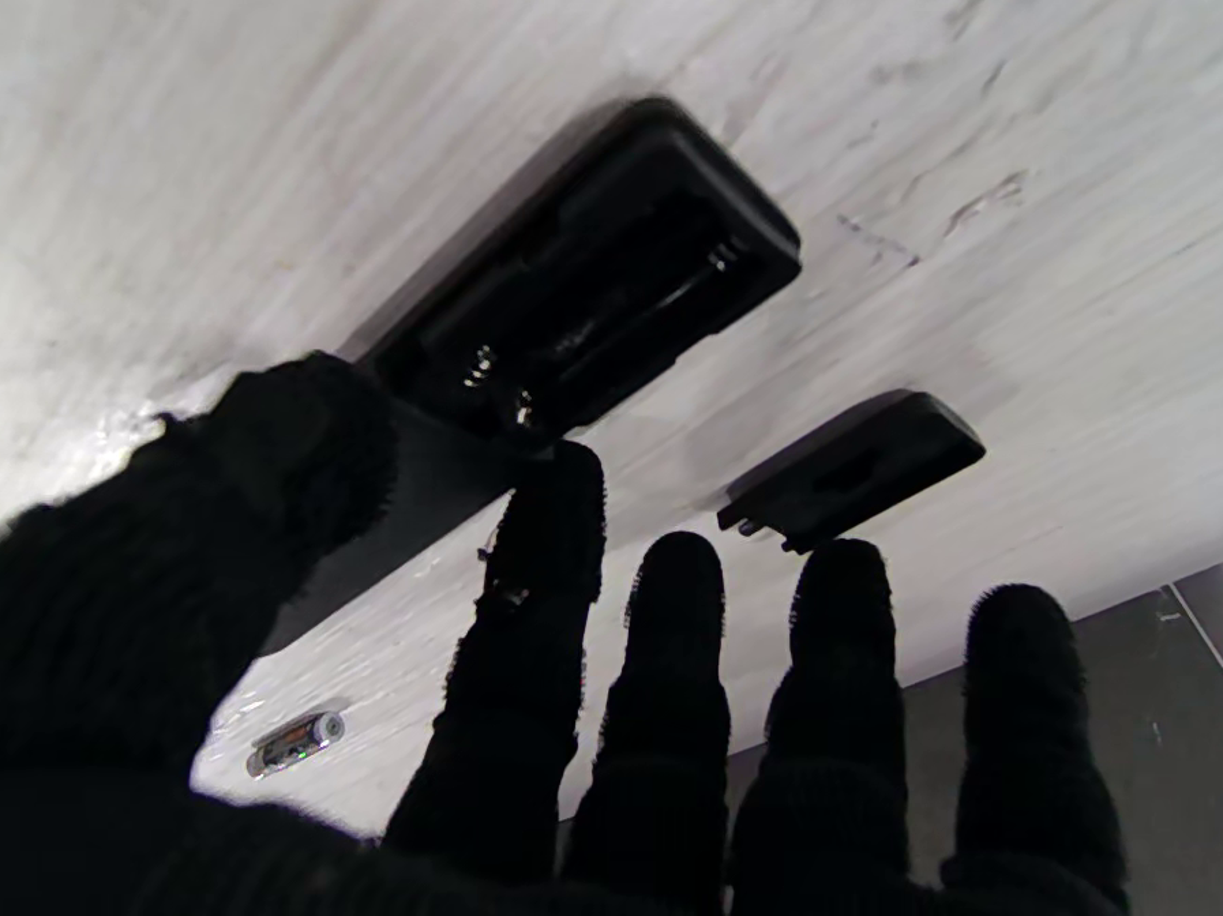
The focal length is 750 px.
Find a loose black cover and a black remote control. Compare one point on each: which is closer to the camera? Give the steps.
Loose black cover: pixel (850, 466), depth ≈ 17.7 cm
Black remote control: pixel (581, 301), depth ≈ 10.6 cm
Comparison: 10.6 < 17.7
Closer: black remote control
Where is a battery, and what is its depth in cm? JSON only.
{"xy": [295, 739], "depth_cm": 25.4}
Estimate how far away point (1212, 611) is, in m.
0.408
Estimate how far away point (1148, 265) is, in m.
0.142
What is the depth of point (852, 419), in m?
0.166
